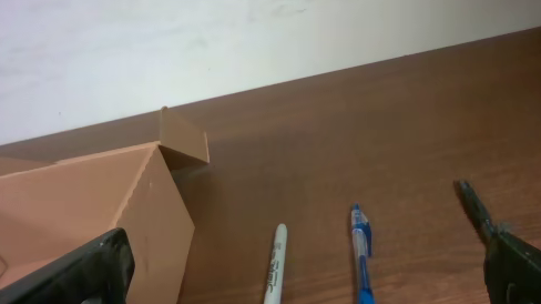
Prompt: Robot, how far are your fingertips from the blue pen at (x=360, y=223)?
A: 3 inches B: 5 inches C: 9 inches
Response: C: 9 inches

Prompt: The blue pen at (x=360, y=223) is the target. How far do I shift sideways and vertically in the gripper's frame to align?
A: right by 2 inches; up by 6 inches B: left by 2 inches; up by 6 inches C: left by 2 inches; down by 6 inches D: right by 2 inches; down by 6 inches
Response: D: right by 2 inches; down by 6 inches

